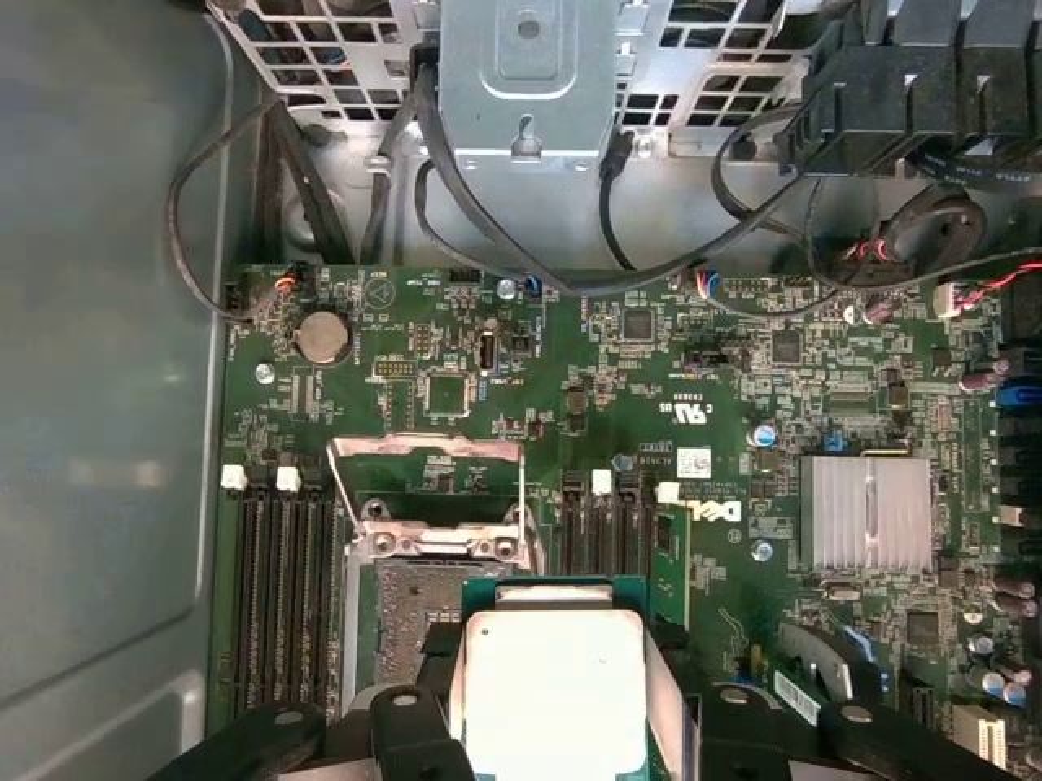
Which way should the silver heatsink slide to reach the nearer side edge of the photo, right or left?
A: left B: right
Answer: B
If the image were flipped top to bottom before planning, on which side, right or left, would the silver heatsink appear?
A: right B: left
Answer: A
